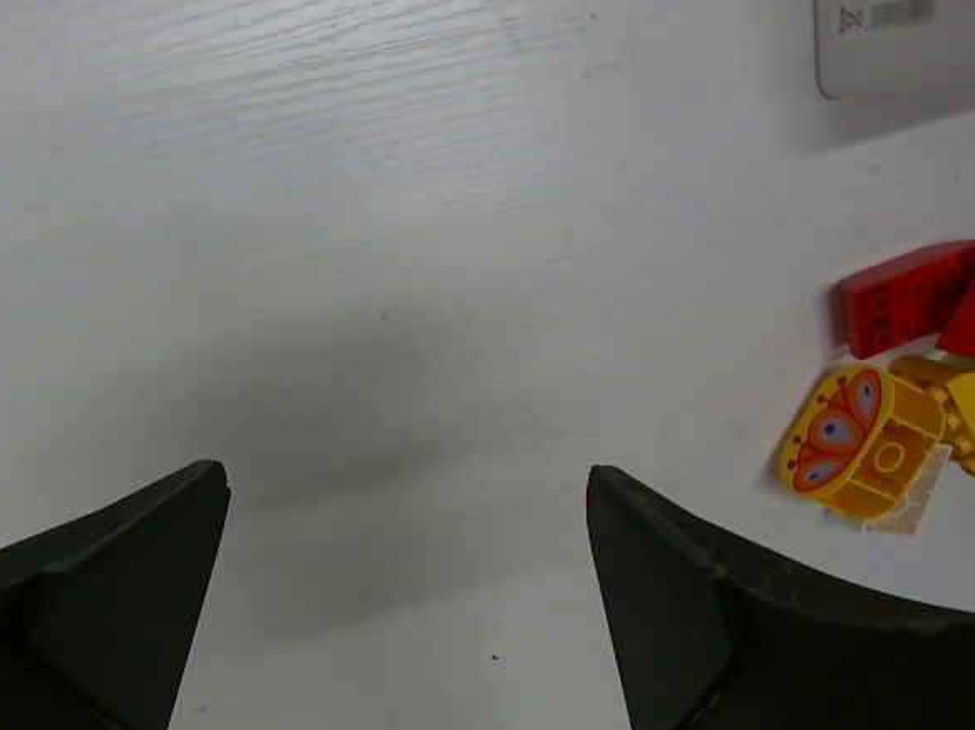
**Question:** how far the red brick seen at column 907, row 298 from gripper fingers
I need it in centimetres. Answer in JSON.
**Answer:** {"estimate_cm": 24.6}

